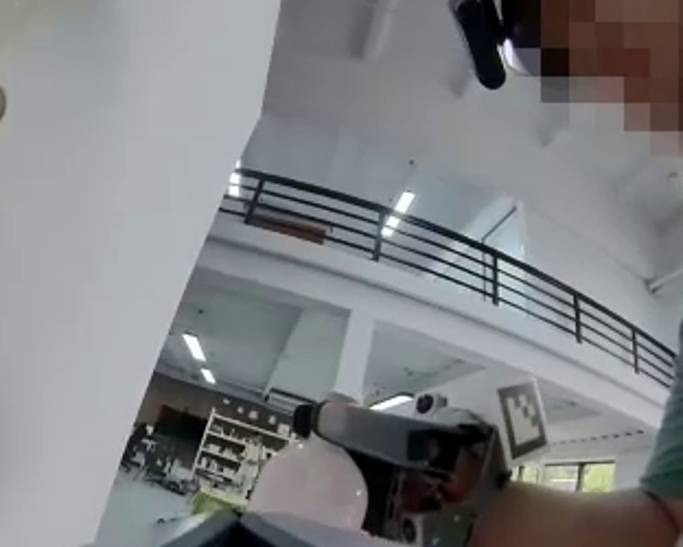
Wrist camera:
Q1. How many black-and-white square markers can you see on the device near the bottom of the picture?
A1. There is one black-and-white square marker.

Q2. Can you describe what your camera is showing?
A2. It's a tilted view of a bright, white two-level room with a black balcony railing, shelves below, and a device with a square marker held near a rounded pale object in the foreground.

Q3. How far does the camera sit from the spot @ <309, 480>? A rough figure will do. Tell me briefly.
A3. Maybe 0.2 m.

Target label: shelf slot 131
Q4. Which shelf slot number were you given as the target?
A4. The target is shelf slot 131.

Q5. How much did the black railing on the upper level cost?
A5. I can't tell that from a photo.

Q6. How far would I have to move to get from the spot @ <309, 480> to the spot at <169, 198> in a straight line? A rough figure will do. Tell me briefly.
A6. Looks like 0.5 m.

